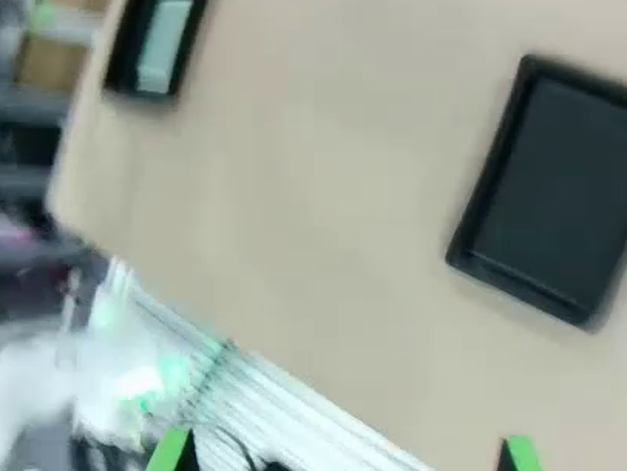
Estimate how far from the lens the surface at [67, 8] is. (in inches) 67.2 inches
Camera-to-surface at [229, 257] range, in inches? 23.6 inches
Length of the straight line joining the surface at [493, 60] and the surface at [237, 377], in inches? 21.6 inches
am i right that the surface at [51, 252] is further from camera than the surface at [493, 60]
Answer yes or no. yes
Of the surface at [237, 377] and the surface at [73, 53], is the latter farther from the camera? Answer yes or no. yes
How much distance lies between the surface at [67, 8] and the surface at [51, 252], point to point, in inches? 34.8 inches
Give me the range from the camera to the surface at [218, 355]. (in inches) 30.5 inches
